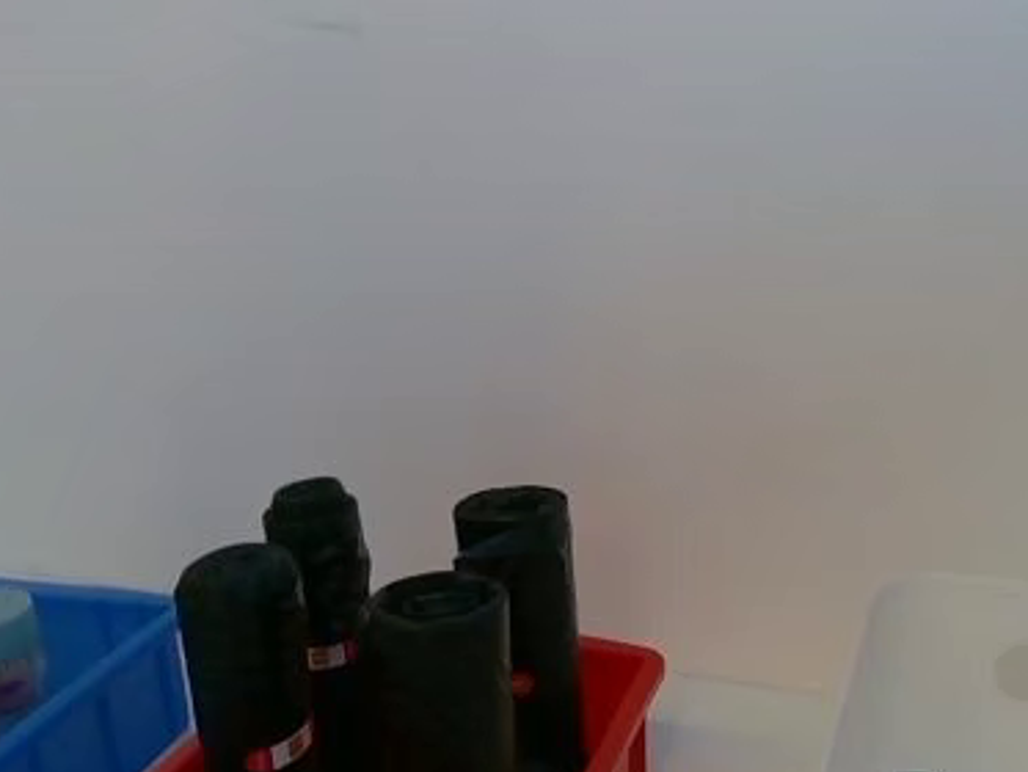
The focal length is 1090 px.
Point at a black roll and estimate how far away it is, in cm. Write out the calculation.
Location: (238, 594)
Endpoints: (201, 748), (310, 730)
Size in the image = √((310 − 201)² + (748 − 730)²) = 110 px
Actual size ≈ 3.9 cm
Distance = focal length × actual size / size in the image = 1090 × 3.9 / 110 = 38.6 cm
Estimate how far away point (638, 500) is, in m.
0.59
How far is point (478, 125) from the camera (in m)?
0.55
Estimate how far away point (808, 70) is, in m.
0.49
